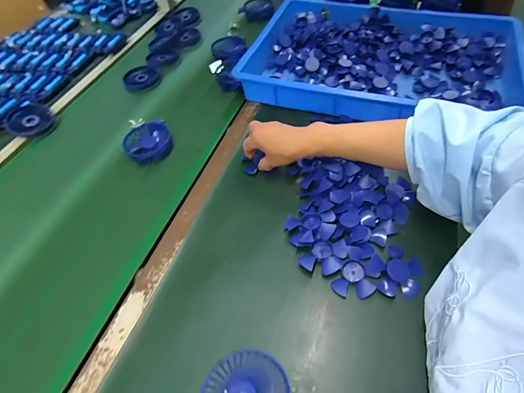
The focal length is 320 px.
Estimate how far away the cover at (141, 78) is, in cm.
79.5
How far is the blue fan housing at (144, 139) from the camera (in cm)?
62.1
